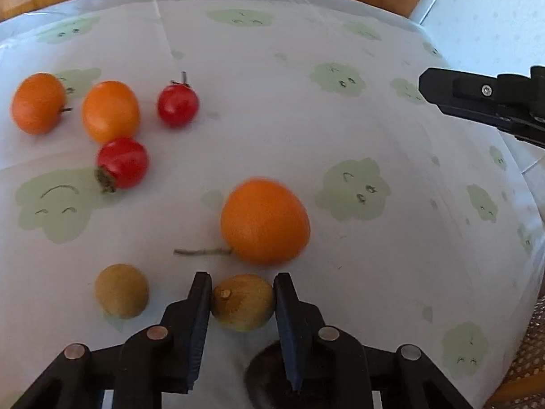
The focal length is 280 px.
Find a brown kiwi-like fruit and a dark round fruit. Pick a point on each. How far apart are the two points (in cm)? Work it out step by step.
Brown kiwi-like fruit: at (243, 303), depth ~ 10.5 cm
Dark round fruit: at (279, 389), depth ~ 9.3 cm
Difference across the image ~ 3.8 cm
Depth difference = 10.5 - 9.3 = 1.2 cm
Straight-line distance = sqrt(difference across the image**2 + depth difference**2) = sqrt(3.8**2 + 1.2**2) = 4.0 cm
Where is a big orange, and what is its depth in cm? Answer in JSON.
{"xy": [266, 220], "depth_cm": 11.3}
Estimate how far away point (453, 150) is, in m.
0.234
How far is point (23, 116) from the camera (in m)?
0.120
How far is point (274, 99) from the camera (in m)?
0.193
